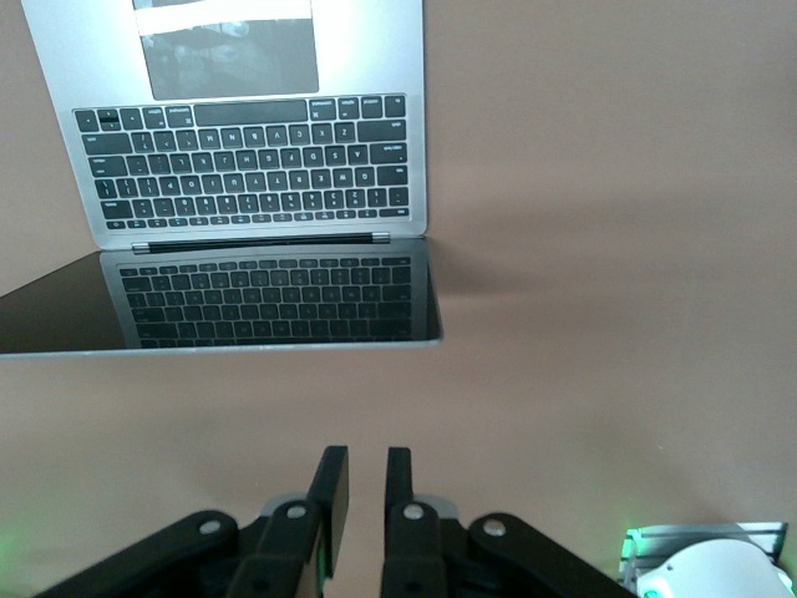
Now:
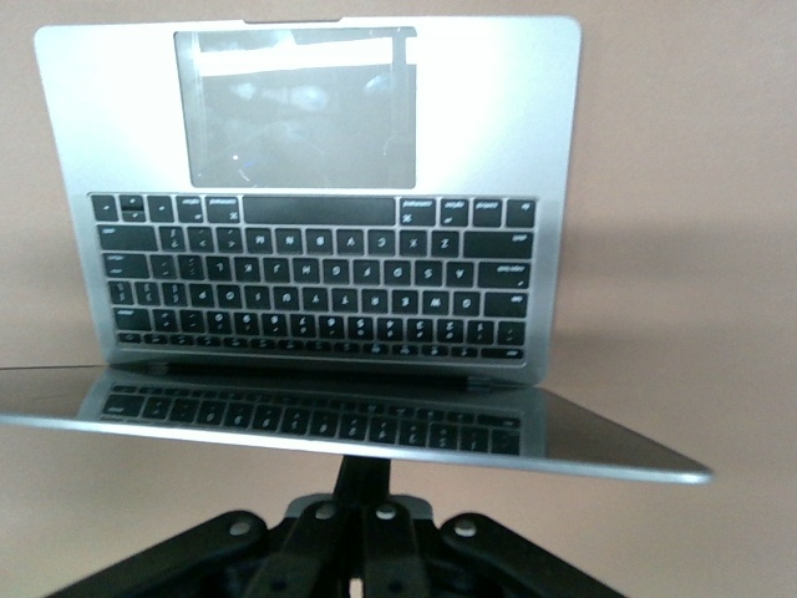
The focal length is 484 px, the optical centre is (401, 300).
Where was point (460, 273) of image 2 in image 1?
[357, 153]
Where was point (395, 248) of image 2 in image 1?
[309, 138]
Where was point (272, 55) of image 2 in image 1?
out of view
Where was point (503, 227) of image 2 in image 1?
[384, 117]
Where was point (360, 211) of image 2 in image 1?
[281, 111]
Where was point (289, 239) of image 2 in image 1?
[231, 136]
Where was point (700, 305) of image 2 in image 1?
[528, 168]
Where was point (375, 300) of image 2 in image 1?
[299, 179]
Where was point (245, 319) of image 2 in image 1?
[205, 202]
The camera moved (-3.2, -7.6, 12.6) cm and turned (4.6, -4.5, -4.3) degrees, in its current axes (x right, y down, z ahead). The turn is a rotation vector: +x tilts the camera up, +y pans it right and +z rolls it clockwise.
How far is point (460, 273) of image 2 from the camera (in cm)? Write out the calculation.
In image 1: (357, 153)
Lens distortion: small
Corrected for the turn = (357, 153) rotated by (-4.6, 4.5, 4.3) degrees = (405, 194)
Shift in y = 194 - 273 = -79 px
Pixels from centre = 194 - 300 = -106 px
Depth = (focal length * move down - pixels from centre * move ahead) / shift = (484 * (-7.6) - (-106) * 12.6) / (-79) = (-3678.4 - (-1335.6)) / (-79) = -2342.8 / (-79) = 29.7 cm
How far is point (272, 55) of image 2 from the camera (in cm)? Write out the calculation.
In image 1: out of view, so can't triangulate
Depth by eye ≈ 26.4 cm
